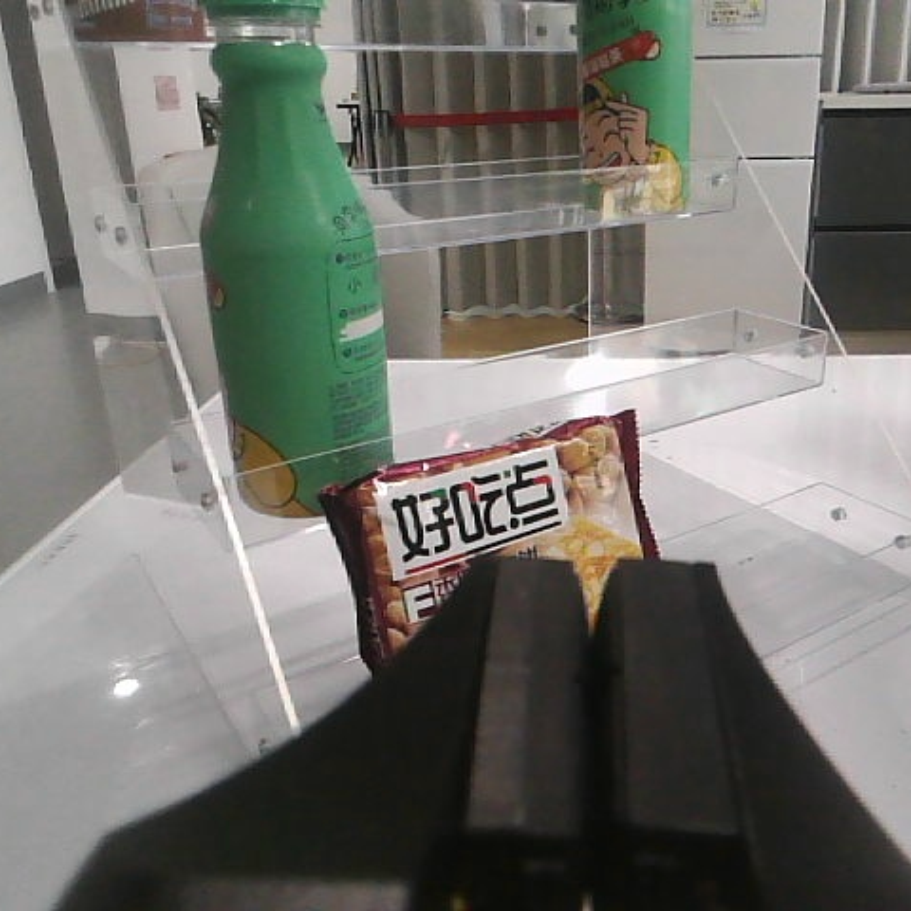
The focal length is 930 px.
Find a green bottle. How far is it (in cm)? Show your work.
Position in the image: (287, 236)
Opposite edges: (203, 265), (375, 242)
Apparent size = √((375 − 203)² + (265 − 242)²) = 174 px
Physical size ≈ 6.4 cm
Depth = focal length × physical size / apparent size = 930 × 6.4 / 174 = 34.2 cm
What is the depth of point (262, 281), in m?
0.347
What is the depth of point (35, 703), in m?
0.430
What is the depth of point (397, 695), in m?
0.083
